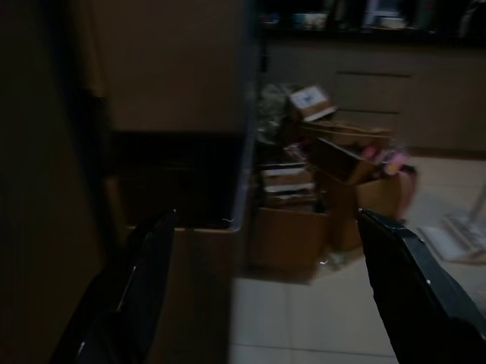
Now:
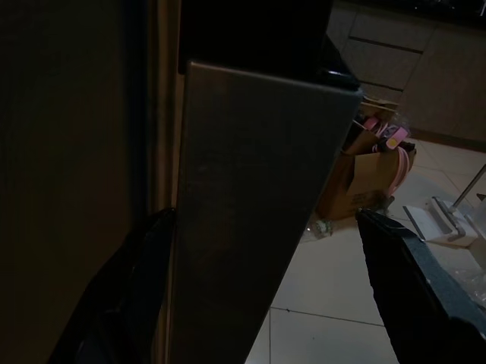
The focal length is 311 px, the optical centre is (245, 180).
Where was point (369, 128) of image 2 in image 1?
[366, 157]
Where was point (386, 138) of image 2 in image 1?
[385, 164]
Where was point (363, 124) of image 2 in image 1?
[360, 155]
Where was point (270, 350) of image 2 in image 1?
out of view
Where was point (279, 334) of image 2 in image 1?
out of view
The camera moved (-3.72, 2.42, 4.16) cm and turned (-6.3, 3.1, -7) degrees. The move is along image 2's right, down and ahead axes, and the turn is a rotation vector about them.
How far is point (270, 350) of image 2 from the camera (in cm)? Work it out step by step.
Same point in image 1: out of view, so can't triangulate
Depth by eye ≈ 88.9 cm
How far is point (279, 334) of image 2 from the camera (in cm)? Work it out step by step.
Same point in image 1: out of view, so can't triangulate
Depth by eye ≈ 92.1 cm
